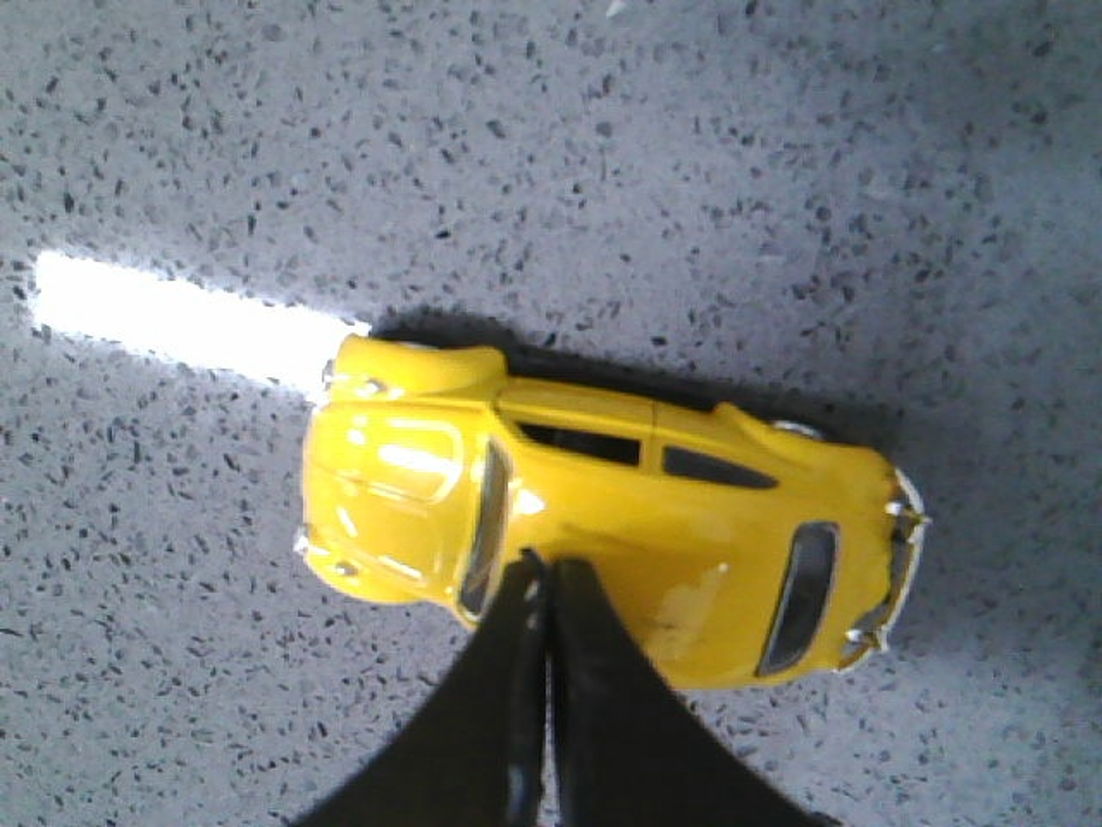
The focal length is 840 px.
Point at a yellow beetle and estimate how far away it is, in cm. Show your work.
Location: (751, 547)
Edges: (309, 435), (903, 600)
Size in the image = sqrt((903 - 309)^2 + (600 - 435)^2) = 616 px
Actual size: about 10.3 cm
Distance = focal length * actual size / size in the image = 840 * 10.3 / 616 = 14.0 cm
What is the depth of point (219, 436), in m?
0.165
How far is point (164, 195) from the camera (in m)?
0.156
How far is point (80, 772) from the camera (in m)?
0.183
